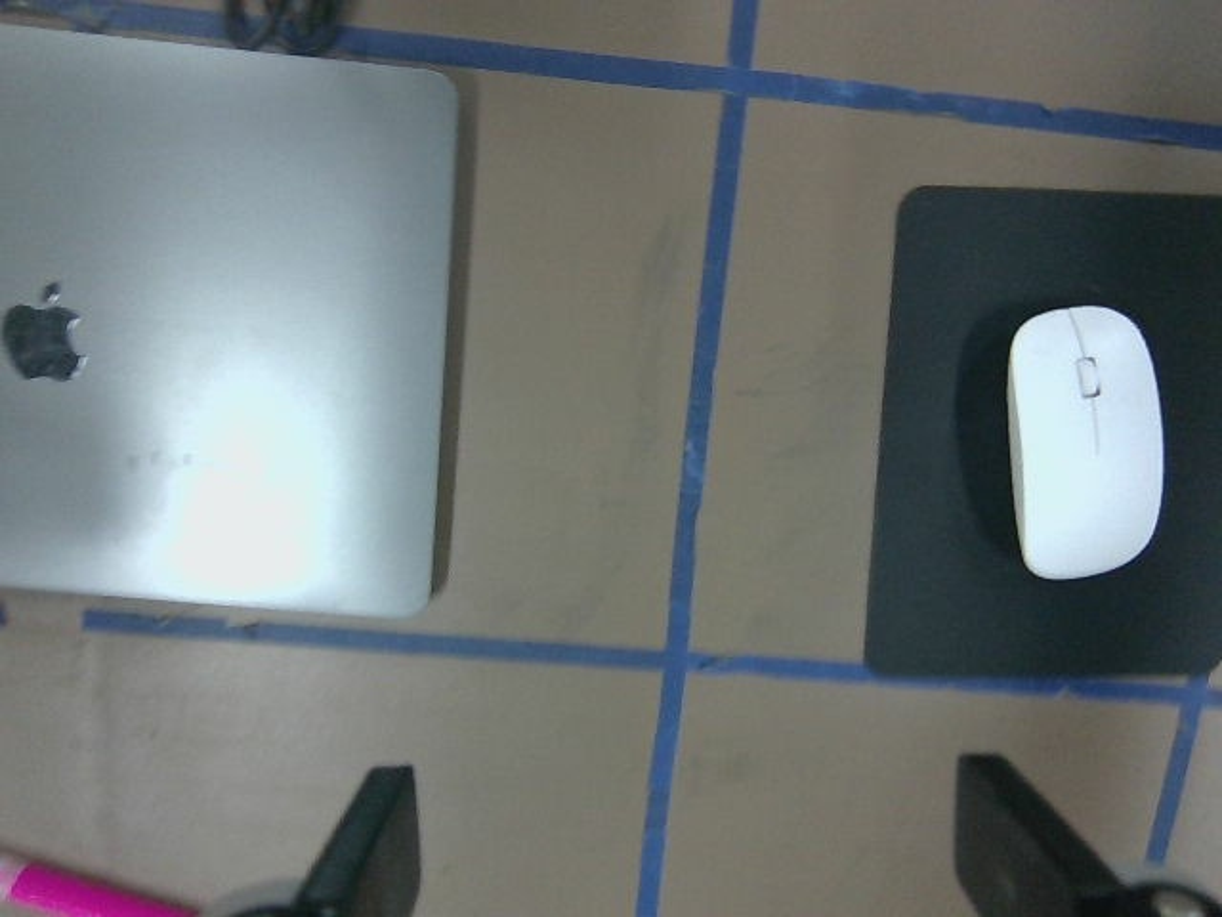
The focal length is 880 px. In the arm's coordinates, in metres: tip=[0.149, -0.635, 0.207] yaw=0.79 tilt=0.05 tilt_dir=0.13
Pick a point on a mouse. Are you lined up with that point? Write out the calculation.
Mouse: at (1083, 383)
Spot straight below the gripper: (624, 533)
Error right in the picture ≈ 0.182 m
Error up in the picture ≈ 0.062 m
Picture right, in the arm's axes = (cos(yaw), sin(yaw)) = (cos(0.79), sin(0.79)) = (0.704, 0.710)
Picture up, in the arm's axes = (-sin(yaw), cos(yaw)) = (-0.710, 0.704)
Move = error right * picture right + error up * picture up = 0.182 * (0.704, 0.710) + 0.062 * (-0.710, 0.704) = (0.084, 0.173) m
Target = tip + move = (0.149, -0.635) + (0.084, 0.173) = (0.233, -0.462) m
Distance to move = sqrt(0.084^2 + 0.173^2) = 0.192 m
Lined up (within 0.02 m)? 0.192 >= 0.02, so no
